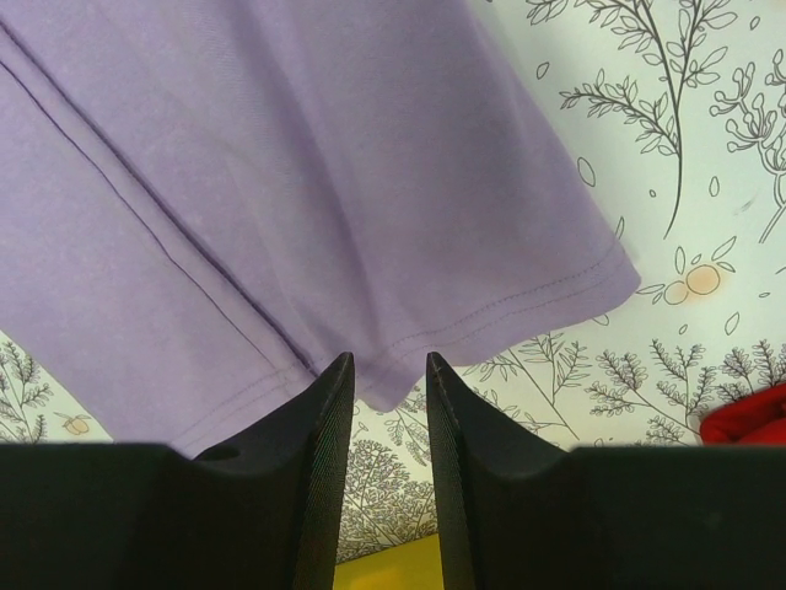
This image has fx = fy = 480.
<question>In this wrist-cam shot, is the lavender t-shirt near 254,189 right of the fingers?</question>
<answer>No</answer>
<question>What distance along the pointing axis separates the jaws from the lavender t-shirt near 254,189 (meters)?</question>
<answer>0.056</answer>
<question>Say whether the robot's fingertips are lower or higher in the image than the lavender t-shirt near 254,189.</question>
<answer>Lower</answer>
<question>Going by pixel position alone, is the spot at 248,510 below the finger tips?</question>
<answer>Yes</answer>
